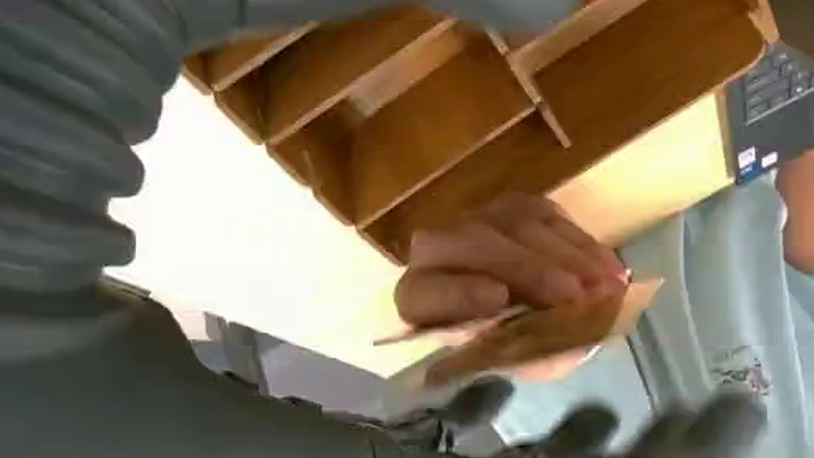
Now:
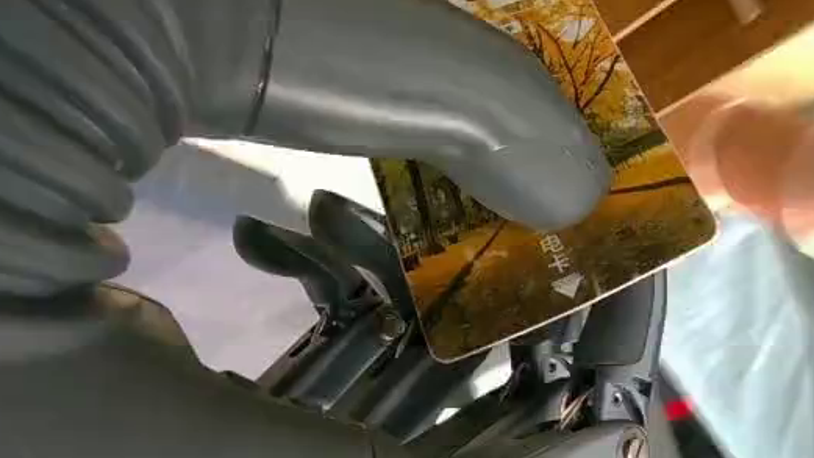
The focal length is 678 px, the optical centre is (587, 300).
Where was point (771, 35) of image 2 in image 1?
[591, 155]
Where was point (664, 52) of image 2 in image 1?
[501, 172]
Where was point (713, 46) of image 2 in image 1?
[540, 167]
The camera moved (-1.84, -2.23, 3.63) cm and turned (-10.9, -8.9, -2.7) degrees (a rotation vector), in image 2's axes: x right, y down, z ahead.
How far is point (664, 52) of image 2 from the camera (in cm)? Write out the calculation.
In image 1: (501, 172)
Lens distortion: small
Without the rotation = (501, 172) rotated by (10.9, 8.9, 2.7) degrees = (615, 31)
Parallax in x = 615 - 664 = -49 px
Pixels from centre = 615 - 587 = 28 px
Depth = (focal length × move right - pixels from centre × move ahead) / parallax = (678 × (-1.84) - 28 × 3.63) / (-49) = (-1247.52 - 101.64) / (-49) = -1349.16 / (-49) = 27.5 cm
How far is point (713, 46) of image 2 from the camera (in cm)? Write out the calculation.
In image 1: (540, 167)
Lens distortion: small
Without the rotation = (540, 167) rotated by (10.9, 8.9, 2.7) degrees = (656, 26)
Parallax in x = 656 - 713 = -57 px
Pixels from centre = 656 - 587 = 69 px
Depth = (focal length × move right - pixels from centre × move ahead) / parallax = (678 × (-1.84) - 69 × 3.63) / (-57) = (-1247.52 - 250.47) / (-57) = -1497.99 / (-57) = 26.3 cm
